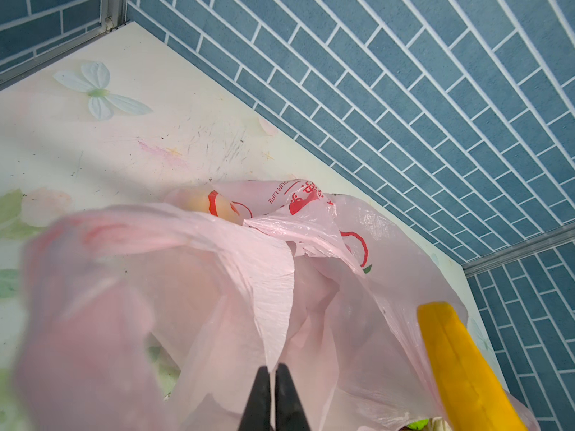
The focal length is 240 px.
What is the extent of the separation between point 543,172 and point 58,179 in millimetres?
978

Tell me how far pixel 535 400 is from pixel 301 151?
84.9cm

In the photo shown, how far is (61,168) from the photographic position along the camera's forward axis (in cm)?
26.6

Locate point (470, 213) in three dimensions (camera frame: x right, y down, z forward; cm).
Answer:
(54.7, -0.1, 76.8)

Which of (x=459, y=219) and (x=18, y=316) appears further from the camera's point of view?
(x=459, y=219)

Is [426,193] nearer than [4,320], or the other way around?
[4,320]

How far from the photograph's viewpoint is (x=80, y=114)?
0.315 meters

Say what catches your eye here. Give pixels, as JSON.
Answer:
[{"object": "yellowish fruit", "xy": [202, 203]}, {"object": "banana", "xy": [465, 372]}, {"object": "bag", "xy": [219, 284]}]

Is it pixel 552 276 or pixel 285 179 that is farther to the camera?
pixel 552 276

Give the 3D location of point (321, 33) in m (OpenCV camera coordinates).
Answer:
(0.062, -0.325, 0.500)

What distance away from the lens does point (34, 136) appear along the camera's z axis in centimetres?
26.7

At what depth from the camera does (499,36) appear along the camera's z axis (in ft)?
1.574

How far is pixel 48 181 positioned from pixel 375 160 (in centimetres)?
65.8

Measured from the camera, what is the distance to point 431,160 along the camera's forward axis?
0.659 m

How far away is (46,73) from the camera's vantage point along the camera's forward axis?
31.8 cm

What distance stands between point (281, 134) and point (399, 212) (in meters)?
0.449

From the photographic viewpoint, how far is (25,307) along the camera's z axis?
0.621 ft

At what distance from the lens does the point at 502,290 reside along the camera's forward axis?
2.636 ft
